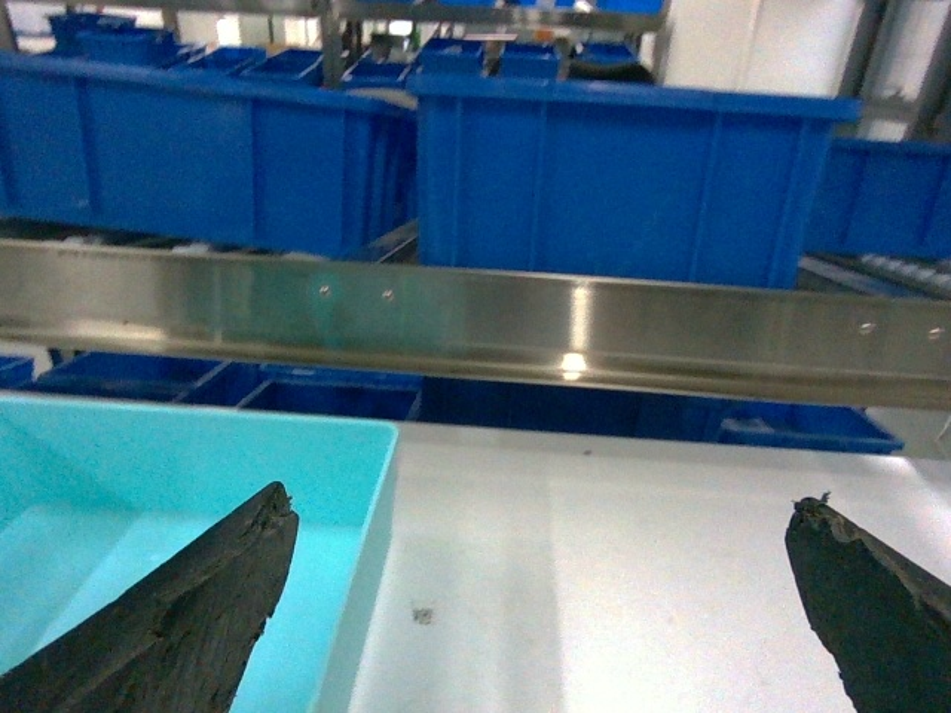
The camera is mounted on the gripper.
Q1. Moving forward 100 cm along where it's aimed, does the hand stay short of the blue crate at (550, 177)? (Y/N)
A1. N

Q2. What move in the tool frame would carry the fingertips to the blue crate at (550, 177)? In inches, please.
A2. right 1.4 in / down 1.6 in / forward 17.0 in

